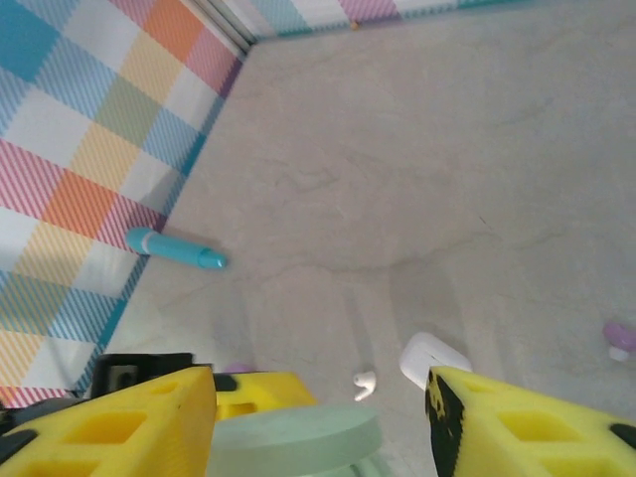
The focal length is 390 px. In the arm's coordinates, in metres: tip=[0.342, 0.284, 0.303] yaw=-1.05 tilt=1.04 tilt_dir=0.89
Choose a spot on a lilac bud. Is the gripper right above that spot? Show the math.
Lilac bud: pixel (619, 338)
Going straight down, the gripper lands at: (353, 393)
Offset right in the picture ≈ 0.089 m
Offset up in the picture ≈ 0.053 m
Picture right, in the arm's axes = (cos(yaw), sin(yaw)) = (cos(-1.05), sin(-1.05)) = (0.498, -0.867)
Picture up, in the arm's axes = (-sin(yaw), cos(yaw)) = (0.867, 0.498)
Move = offset right · picture right + offset up · picture up = 0.089 · (0.498, -0.867) + 0.053 · (0.867, 0.498) = (0.090, -0.051) m
Goal = tip + move = (0.342, 0.284) + (0.090, -0.051) = (0.432, 0.233) m
Length of the move = √(0.090² + (-0.051)²) = 0.103 m
Lined up (within 0.02 m)? 0.103 ≥ 0.02, so no
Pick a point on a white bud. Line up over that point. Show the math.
White bud: pixel (365, 384)
Going straight down, the gripper lands at: (353, 393)
Offset right in the picture ≈ -0.116 m, ignoring height (the point only appears right of the landing spot because of the viewpoint)
Offset up in the picture ≈ 0.037 m
Picture right, in the arm's axes = (cos(yaw), sin(yaw)) = (cos(-1.05), sin(-1.05)) = (0.498, -0.867)
Picture up, in the arm's axes = (-sin(yaw), cos(yaw)) = (0.867, 0.498)
Move = offset right · picture right + offset up · picture up = -0.116 · (0.498, -0.867) + 0.037 · (0.867, 0.498) = (-0.026, 0.119) m
Goal = tip + move = (0.342, 0.284) + (-0.026, 0.119) = (0.316, 0.403) m
Length of the move = √((-0.026)² + 0.119²) = 0.122 m
Lined up already (within 0.02 m)? 0.122 ≥ 0.02, so no
